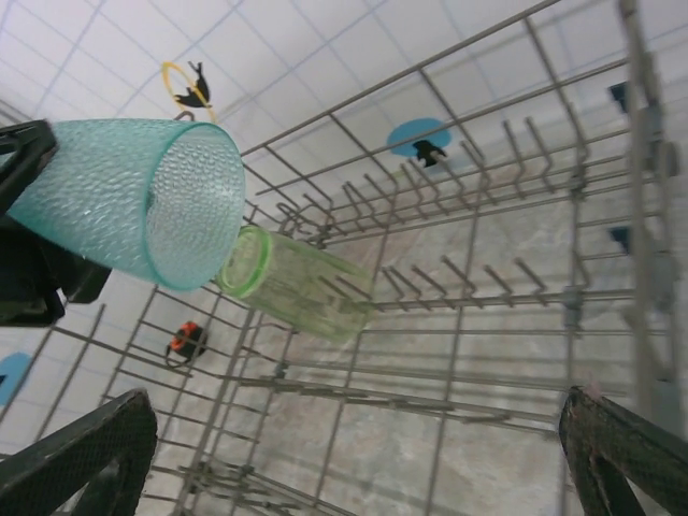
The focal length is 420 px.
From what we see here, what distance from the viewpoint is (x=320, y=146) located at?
0.599 m

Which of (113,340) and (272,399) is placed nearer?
(272,399)

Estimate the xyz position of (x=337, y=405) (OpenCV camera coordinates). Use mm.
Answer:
(-12, 155, 441)

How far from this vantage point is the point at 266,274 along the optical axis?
1.070 feet

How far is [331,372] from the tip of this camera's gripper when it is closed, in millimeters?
389

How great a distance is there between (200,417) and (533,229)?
0.504m

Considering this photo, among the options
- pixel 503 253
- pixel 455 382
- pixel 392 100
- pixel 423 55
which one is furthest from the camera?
pixel 392 100

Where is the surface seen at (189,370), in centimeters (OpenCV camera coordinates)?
(-25.6, 18.1, 67.8)

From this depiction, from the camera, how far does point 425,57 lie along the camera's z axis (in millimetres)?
437

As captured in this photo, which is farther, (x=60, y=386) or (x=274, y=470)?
(x=60, y=386)

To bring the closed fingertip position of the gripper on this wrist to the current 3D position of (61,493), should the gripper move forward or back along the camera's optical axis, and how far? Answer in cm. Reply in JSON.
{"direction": "back", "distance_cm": 2.8}

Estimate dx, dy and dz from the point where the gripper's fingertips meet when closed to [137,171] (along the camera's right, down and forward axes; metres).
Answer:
(-0.084, -0.069, 0.068)

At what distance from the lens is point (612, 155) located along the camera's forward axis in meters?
0.372

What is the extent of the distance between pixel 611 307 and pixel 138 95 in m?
0.631

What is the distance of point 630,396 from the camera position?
0.911 feet

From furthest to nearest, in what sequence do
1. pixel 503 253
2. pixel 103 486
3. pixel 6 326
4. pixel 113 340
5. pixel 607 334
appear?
pixel 113 340 > pixel 503 253 > pixel 607 334 > pixel 6 326 > pixel 103 486

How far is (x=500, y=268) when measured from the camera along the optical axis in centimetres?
39.4

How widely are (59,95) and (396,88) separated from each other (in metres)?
0.521

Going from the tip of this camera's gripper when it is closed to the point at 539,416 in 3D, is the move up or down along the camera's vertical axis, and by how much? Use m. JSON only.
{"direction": "down", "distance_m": 0.082}

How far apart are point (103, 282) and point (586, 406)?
25.5cm

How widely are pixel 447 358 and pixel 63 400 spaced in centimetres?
67.6

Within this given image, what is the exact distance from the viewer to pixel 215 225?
0.220 m

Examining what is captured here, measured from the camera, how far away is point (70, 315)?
2.399ft

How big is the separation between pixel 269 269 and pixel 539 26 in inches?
12.89

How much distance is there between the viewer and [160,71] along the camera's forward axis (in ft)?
1.787

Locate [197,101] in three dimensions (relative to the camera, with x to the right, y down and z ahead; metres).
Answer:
(-0.209, -0.217, 0.578)

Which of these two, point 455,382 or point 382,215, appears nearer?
point 455,382
